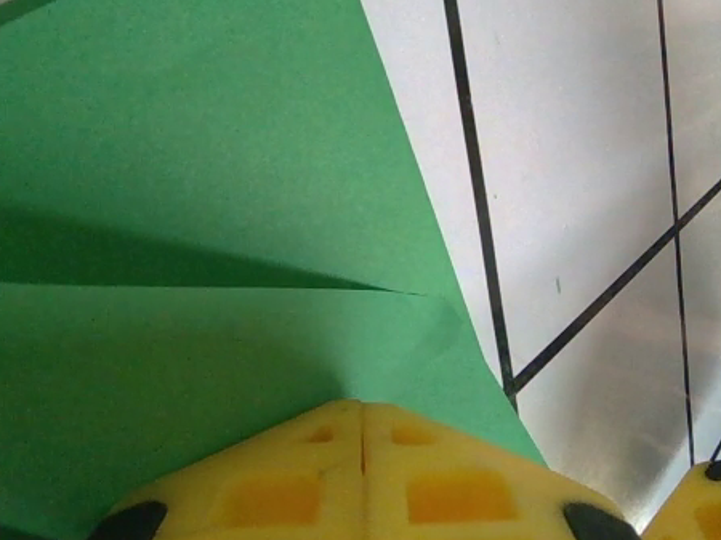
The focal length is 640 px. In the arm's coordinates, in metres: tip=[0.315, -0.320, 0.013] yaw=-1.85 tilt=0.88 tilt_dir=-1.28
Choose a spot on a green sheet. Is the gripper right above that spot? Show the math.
Green sheet: pixel (140, 233)
Where the gripper would land: (342, 431)
Offset right in the image ≈ -0.032 m
Offset up in the image ≈ 0.032 m
Image right, in the arm's axes = (cos(yaw), sin(yaw)) = (cos(-1.85), sin(-1.85)) = (-0.276, -0.961)
Image up, in the arm's axes = (-sin(yaw), cos(yaw)) = (0.961, -0.276)
Move = offset right × image right + offset up × image up = -0.032 × (-0.276, -0.961) + 0.032 × (0.961, -0.276) = (0.040, 0.022) m
New position = tip + move = (0.315, -0.320) + (0.040, 0.022) = (0.355, -0.298) m
Distance to move = √(0.040² + 0.022²) = 0.046 m
Lined up (within 0.02 m)? 0.046 ≥ 0.02, so no
